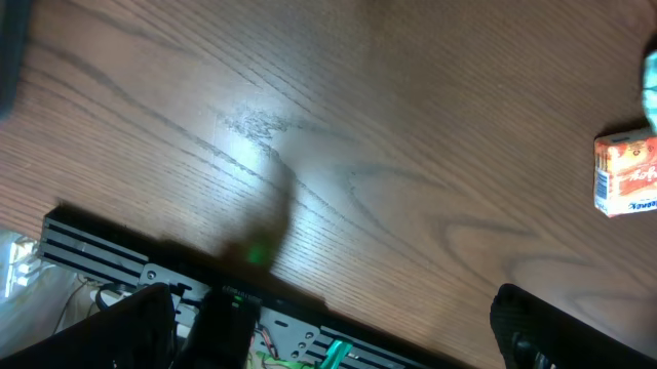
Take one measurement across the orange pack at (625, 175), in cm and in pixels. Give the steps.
True span ≈ 7.3 cm
Edge pixels: (625, 133), (625, 213)
Apparent span = 213 - 133 = 80 px
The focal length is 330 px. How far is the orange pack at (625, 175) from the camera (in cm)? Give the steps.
Depth = focal length × true span / apparent span = 330 × 7.3 / 80 = 30.1 cm
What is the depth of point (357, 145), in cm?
30.4
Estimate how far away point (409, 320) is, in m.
0.406
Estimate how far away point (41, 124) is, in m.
0.296
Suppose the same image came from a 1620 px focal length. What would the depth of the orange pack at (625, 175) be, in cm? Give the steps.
Depth = focal length × true span / apparent span = 1620 × 7.3 / 80 = 147.8 cm
